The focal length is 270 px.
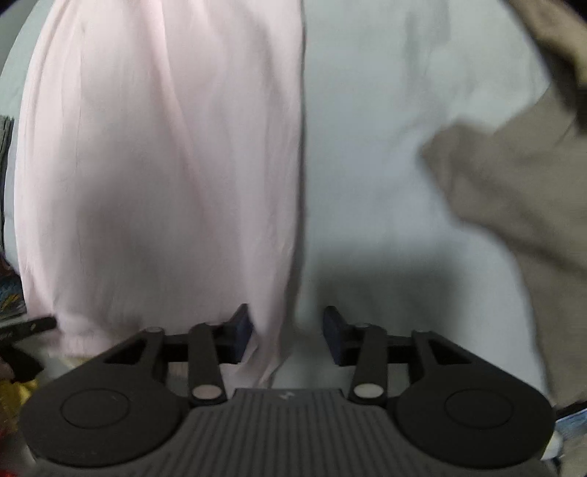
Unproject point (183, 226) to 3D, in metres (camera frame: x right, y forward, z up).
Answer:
(-0.071, 0.170, 0.013)

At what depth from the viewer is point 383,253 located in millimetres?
162

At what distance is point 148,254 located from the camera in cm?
17.1

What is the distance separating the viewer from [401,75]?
15.2 cm

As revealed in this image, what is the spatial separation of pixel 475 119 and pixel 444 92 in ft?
0.09

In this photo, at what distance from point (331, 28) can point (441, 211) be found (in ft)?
0.52

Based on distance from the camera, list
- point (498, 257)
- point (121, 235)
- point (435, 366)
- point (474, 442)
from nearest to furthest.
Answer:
point (474, 442) < point (435, 366) < point (498, 257) < point (121, 235)

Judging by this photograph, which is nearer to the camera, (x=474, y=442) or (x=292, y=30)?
(x=474, y=442)

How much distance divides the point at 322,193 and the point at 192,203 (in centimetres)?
8.4

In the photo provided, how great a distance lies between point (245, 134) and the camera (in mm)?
162

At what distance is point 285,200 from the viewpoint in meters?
0.16

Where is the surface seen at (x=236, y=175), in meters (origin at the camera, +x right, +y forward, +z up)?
(-0.034, 0.165, 0.044)

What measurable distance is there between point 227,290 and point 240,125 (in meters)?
0.10

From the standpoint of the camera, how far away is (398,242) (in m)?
0.16

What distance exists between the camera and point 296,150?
16.5 cm

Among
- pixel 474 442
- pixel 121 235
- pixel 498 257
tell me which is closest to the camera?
pixel 474 442

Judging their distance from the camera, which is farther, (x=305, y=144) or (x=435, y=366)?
(x=305, y=144)

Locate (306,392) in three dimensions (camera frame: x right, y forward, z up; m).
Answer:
(0.003, 0.058, -0.034)

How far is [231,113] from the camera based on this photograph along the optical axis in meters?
0.16

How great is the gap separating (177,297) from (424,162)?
181 mm

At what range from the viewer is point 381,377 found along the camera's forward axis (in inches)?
2.48

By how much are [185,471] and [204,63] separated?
0.721ft
